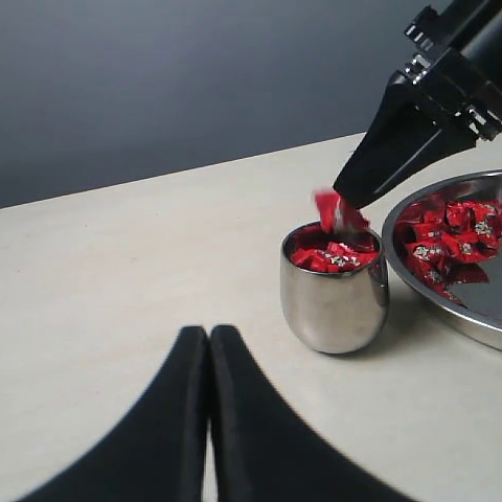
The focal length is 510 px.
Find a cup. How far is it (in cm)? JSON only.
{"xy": [335, 298], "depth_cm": 34.8}
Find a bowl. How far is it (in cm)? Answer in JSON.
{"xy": [471, 320], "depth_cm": 34.5}
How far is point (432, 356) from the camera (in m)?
0.37
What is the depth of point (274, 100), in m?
0.97
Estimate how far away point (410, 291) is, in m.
0.43
